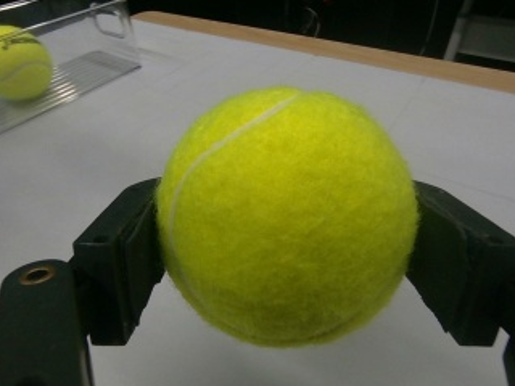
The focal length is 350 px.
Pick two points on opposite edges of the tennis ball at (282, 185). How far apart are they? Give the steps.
Physical span ≈ 4.8 cm
Edges: (269, 89), (305, 343)
Span in the image = √((305 − 269)² + (343 − 89)²) = 257 px
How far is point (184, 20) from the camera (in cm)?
51.2
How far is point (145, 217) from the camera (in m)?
0.080
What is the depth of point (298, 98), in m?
0.064
